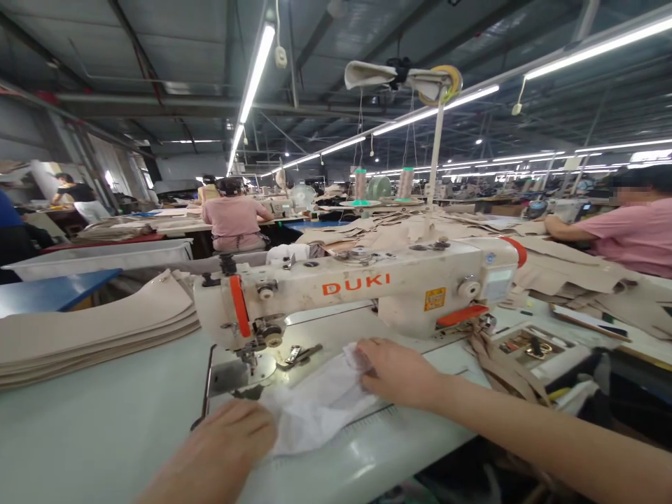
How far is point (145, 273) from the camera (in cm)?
103.2

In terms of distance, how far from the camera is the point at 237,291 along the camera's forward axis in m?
0.24

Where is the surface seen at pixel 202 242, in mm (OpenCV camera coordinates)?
(-1195, -111, 1995)

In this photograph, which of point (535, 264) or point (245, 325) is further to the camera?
point (535, 264)

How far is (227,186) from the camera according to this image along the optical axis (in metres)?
1.51

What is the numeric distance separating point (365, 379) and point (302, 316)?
23.7 centimetres

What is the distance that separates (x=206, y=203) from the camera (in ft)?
5.21

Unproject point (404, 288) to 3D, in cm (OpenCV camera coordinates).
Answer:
(11.0, 7.8, 36.4)

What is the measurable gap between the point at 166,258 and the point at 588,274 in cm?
168.4

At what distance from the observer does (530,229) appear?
1.30 m

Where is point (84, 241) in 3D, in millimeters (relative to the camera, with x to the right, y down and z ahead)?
(-1746, -99, 1541)

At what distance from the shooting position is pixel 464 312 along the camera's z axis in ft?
1.35

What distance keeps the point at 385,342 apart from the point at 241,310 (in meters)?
0.22

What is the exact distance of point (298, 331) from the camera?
1.486 feet

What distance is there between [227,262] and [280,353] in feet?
0.80

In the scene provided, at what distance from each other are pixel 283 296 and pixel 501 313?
49.3cm

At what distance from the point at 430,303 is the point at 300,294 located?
240 millimetres

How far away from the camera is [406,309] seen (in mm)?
411

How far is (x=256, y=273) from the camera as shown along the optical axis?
29.6 cm
